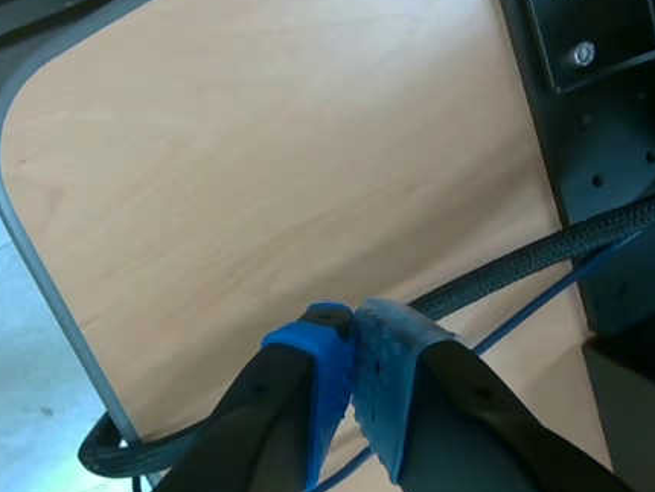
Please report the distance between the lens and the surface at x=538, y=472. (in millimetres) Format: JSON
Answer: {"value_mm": 75}
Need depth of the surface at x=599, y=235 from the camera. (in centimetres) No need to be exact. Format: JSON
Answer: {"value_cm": 26}
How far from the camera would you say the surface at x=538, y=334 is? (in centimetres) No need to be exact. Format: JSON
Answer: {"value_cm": 32}
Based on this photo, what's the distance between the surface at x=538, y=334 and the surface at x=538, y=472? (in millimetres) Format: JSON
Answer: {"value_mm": 259}
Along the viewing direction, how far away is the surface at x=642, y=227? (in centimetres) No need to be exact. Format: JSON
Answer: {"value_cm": 26}
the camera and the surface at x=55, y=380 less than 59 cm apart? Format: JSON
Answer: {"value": false}
